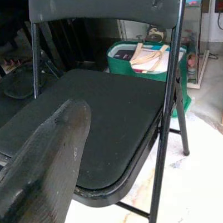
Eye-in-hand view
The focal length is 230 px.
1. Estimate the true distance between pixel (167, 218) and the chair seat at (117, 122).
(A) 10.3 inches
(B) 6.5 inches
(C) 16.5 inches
(C)
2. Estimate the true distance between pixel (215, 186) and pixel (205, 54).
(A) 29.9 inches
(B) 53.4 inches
(A)
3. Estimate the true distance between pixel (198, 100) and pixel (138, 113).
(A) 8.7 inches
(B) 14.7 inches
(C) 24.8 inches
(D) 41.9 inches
(C)
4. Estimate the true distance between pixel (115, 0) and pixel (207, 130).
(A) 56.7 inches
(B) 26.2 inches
(B)
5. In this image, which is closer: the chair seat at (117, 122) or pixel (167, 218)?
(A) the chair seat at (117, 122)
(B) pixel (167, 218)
(A)
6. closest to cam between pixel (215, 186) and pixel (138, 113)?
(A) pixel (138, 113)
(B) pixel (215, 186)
(A)
